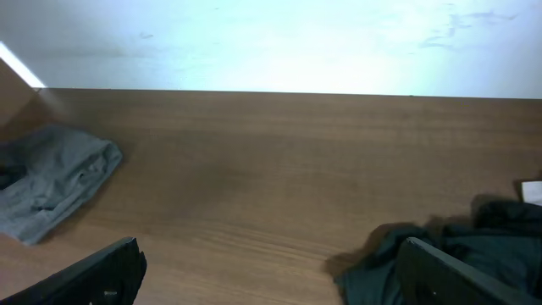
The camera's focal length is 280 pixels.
the shorts seen at (x=55, y=179) depth (from camera) (meters)	0.605
depth to the point at (x=286, y=106) (meters)	0.694
the point at (x=271, y=166) or the point at (x=101, y=36) farther away	point at (x=101, y=36)
camera depth of the point at (x=69, y=274) (meters)	0.065
the point at (x=421, y=124) depth estimate (meters)	0.596
straight-line distance the point at (x=44, y=163) to the shorts seen at (x=55, y=179) (meters)	0.084
the point at (x=286, y=106) to the point at (x=271, y=166) dist (meters)	0.184
camera depth of the point at (x=420, y=174) (meters)	0.524
